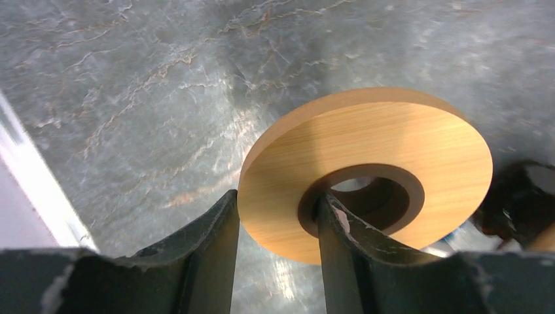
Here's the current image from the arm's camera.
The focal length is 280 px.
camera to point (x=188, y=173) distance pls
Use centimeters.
26.4
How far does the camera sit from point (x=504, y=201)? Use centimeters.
27.9
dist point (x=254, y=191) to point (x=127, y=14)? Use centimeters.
17.3
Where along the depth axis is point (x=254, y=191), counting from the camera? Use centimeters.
13.0
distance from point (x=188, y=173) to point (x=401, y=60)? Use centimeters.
21.0
